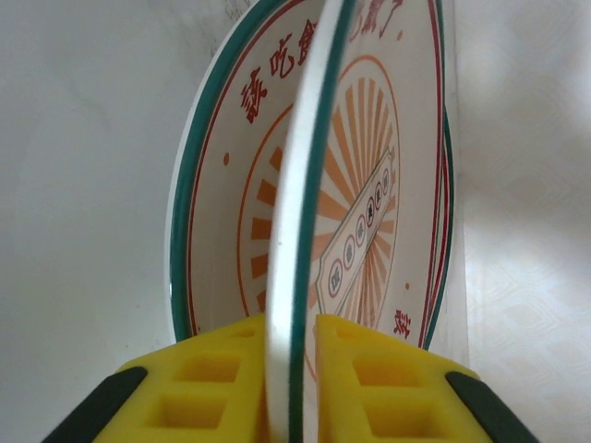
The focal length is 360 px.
**Question:** What distance is pixel (x=268, y=141) from the camera at (millimeters)?
**Answer:** 119 mm

**Question:** Please estimate how far pixel (x=268, y=141) lies from pixel (x=167, y=184). Answer in millimeters.
**Answer:** 35 mm

**Question:** depth from camera for pixel (x=48, y=245)
Answer in millimeters.
**Answer:** 81 mm

**Question:** What's the distance from my viewpoint to pixel (x=220, y=268) (millimeters)?
**Answer:** 108 mm

**Question:** Please tell me the depth of pixel (x=140, y=286) as seen from the camera. Answer in millimeters.
**Answer:** 99 mm

**Question:** Estimate depth: pixel (x=514, y=281). Answer in millimeters.
**Answer:** 334 mm

**Question:** does pixel (x=167, y=184) sit further than 200 mm away from the lens
Write 1 for yes and 0 for no.
**Answer:** 0

